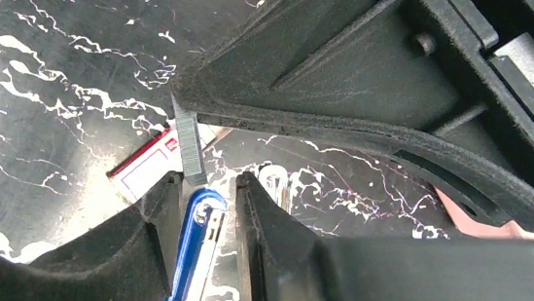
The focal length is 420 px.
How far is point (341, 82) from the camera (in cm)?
12.9
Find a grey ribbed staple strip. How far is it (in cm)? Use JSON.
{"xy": [186, 118], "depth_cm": 14.8}
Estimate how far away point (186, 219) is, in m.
0.390
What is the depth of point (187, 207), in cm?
39.3
